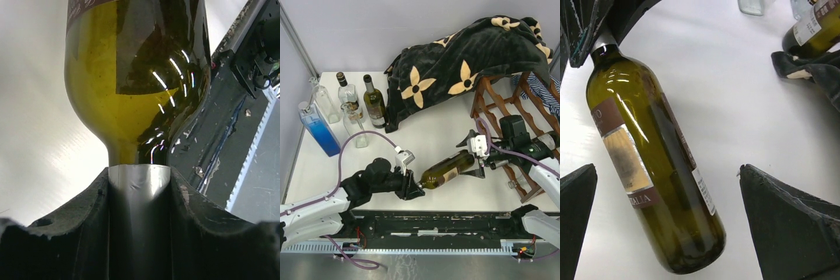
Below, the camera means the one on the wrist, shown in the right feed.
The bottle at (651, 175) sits 63 millimetres from the gripper's fingertips.
